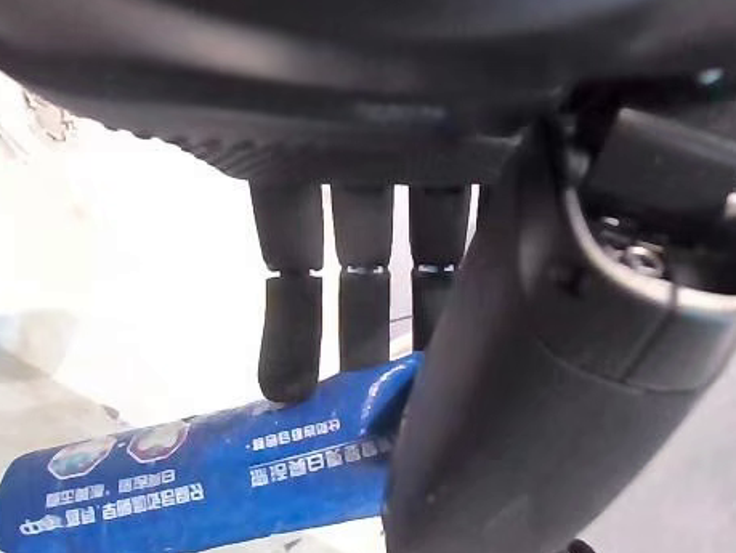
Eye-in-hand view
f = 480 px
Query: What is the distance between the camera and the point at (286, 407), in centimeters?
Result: Somewhere near 12.1 cm.
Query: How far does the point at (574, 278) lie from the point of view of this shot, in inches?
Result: Roughly 1.8 in.
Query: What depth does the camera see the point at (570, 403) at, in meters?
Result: Somewhere near 0.052 m.
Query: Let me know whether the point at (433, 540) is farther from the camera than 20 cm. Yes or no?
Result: no
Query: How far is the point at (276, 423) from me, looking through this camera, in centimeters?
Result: About 11.8 cm.
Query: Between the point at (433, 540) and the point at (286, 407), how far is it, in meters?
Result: The distance is about 0.058 m.
